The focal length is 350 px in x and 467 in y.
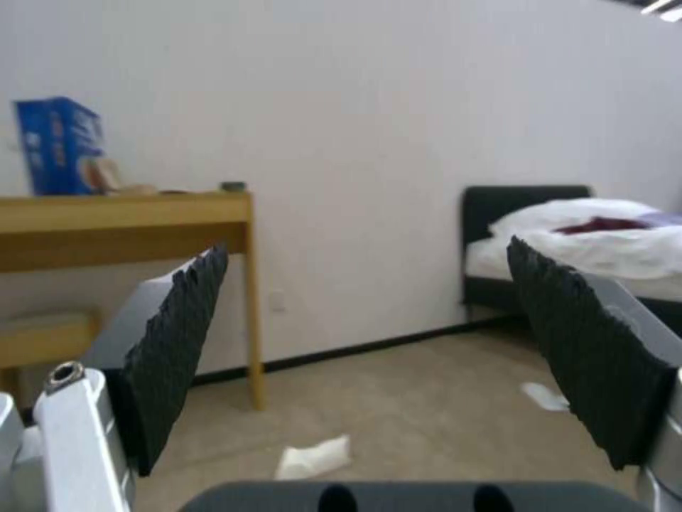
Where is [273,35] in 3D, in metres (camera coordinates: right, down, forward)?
(-0.412, -1.010, 2.116)

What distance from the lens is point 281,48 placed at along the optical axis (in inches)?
84.26

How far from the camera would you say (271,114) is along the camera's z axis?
214.2 centimetres

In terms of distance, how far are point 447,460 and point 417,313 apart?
1332 mm

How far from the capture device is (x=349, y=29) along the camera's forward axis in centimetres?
229.1

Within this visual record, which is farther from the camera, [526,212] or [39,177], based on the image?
[526,212]

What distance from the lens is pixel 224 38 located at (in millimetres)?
2018

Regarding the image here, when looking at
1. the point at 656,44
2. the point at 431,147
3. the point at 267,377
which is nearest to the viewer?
the point at 267,377

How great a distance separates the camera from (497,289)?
2.350 meters

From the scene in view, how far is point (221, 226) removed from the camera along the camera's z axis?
6.194 ft

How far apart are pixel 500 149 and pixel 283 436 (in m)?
2.335

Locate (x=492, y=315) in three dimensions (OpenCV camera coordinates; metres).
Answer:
(1.196, 0.350, 2.734)

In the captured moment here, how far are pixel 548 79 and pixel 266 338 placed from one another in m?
2.774

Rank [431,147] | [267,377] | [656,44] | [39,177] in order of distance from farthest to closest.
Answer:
[656,44] > [431,147] > [267,377] > [39,177]

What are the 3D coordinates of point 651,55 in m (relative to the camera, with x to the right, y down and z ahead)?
(2.964, -1.442, 3.313)

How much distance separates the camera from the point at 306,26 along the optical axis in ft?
7.178

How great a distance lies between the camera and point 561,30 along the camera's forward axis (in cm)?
293.3

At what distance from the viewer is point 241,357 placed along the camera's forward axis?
210.7 cm

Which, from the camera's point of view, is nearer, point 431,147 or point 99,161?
point 99,161

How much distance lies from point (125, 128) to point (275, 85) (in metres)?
0.855

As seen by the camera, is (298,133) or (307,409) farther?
(298,133)

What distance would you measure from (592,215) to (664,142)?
2128mm

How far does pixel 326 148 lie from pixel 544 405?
5.309 ft
